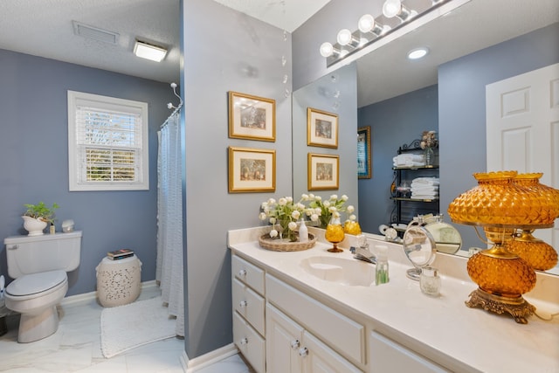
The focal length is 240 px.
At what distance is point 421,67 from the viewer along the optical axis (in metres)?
1.18

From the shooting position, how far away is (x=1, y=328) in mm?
1946

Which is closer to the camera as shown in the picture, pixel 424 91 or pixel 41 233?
pixel 424 91

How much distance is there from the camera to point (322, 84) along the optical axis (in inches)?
69.1

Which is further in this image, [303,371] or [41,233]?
[41,233]

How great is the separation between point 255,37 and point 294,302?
1.83 m

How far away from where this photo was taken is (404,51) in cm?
126

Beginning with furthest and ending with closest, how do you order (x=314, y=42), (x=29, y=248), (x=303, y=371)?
(x=29, y=248) → (x=314, y=42) → (x=303, y=371)

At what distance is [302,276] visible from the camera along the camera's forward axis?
3.56 ft

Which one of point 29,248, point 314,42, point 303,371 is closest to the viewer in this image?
point 303,371

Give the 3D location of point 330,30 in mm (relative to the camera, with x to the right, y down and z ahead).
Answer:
(354, -1083, 1674)

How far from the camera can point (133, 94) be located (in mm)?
2729

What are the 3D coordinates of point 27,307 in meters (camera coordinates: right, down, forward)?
(-1.84, 0.88, 1.77)

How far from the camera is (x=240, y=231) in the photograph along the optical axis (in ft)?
5.74

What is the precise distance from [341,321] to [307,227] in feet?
3.18

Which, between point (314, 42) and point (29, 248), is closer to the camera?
point (314, 42)

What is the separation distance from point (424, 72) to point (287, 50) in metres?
1.20

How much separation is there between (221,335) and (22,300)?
4.85 ft

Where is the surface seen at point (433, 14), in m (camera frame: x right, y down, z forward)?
(0.72, -0.81, 1.13)

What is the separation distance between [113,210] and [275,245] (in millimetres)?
2101

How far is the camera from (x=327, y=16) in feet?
5.53

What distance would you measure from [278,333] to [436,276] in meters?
0.77

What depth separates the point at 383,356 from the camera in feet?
2.36
